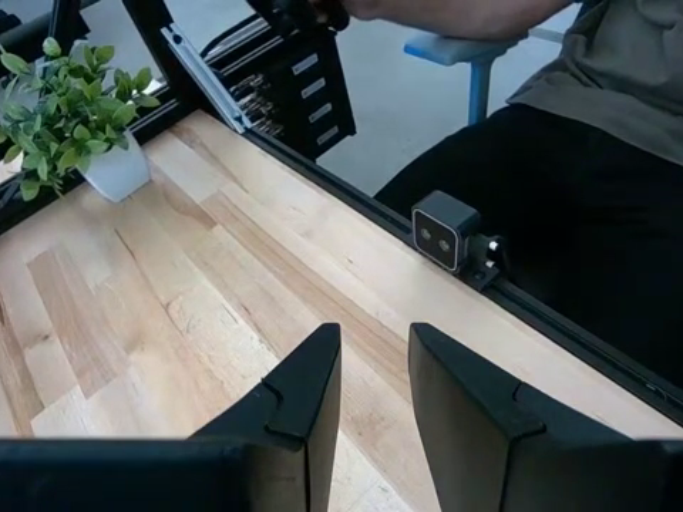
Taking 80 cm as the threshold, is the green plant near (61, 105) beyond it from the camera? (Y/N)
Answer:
N
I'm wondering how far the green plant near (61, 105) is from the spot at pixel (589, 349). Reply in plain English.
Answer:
Estimated: 48.4 cm.
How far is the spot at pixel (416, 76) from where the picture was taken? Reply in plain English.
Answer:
Roughly 192.4 cm from the viewpoint.
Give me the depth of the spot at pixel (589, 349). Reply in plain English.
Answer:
Roughly 29.6 cm from the viewpoint.
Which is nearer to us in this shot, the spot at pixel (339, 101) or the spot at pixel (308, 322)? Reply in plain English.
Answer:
Looks like the spot at pixel (308, 322).
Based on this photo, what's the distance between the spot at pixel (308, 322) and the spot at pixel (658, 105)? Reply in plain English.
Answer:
Approximately 52.5 cm.
